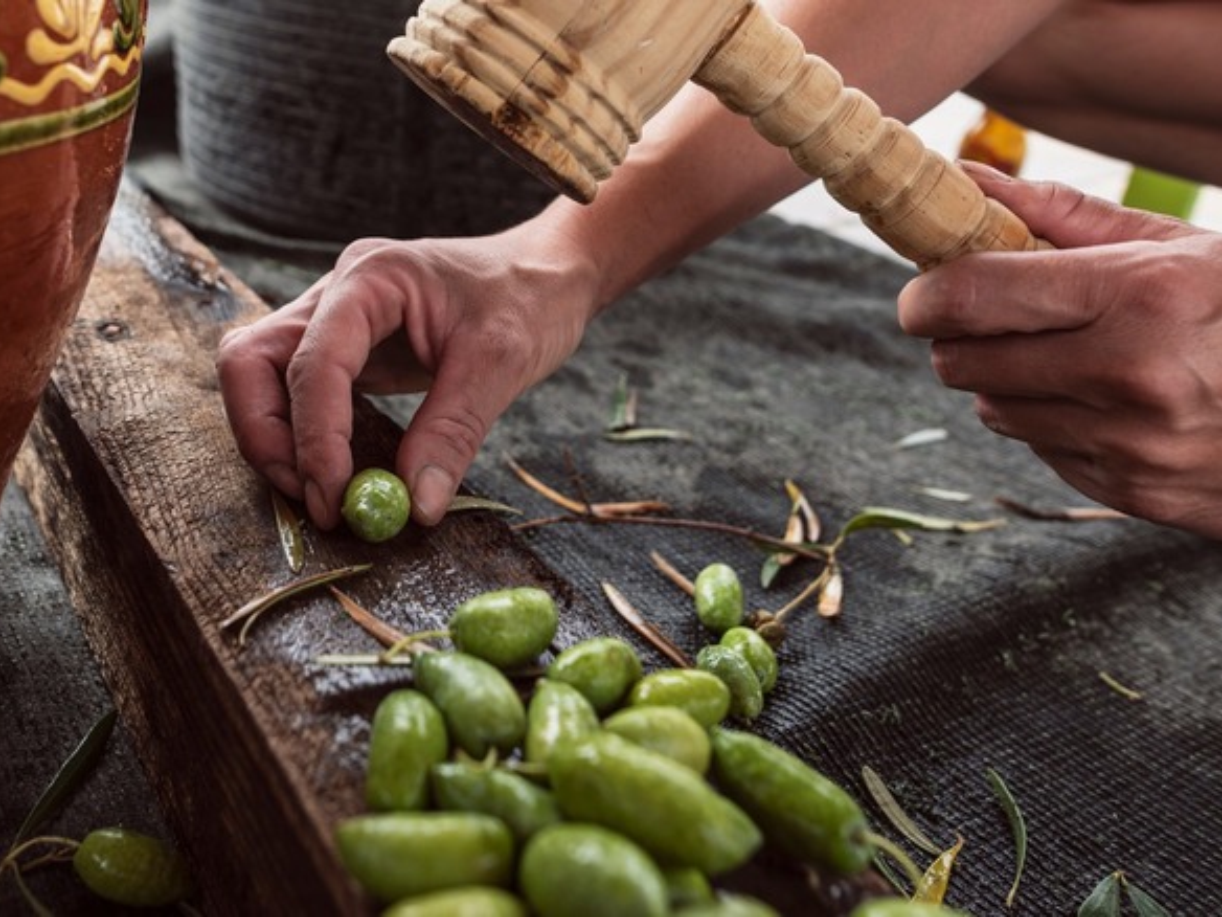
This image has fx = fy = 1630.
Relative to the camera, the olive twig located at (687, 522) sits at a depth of 17.3 in.
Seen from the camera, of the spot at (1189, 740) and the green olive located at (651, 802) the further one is the spot at (1189, 740).
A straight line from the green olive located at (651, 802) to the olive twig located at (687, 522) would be 8.8 in long.
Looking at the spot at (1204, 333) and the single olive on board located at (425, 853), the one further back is the spot at (1204, 333).
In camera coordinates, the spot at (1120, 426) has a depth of 13.5 in.
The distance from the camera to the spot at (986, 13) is 16.7 in.
